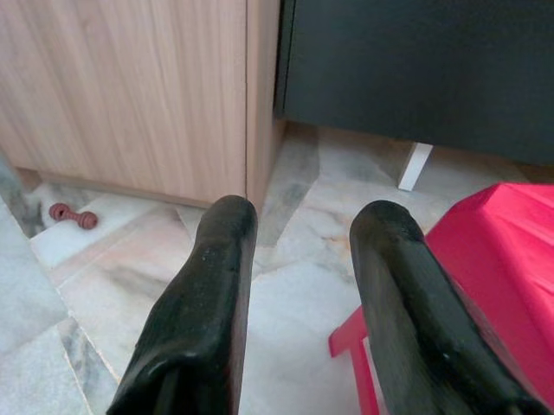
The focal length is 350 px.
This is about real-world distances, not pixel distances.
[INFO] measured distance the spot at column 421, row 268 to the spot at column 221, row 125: 58.6cm.
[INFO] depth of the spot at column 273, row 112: 78.1cm.
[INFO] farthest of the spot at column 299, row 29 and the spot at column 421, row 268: The spot at column 299, row 29.
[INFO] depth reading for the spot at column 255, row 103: 58.1cm.
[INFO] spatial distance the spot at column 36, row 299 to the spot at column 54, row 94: 39.8cm.
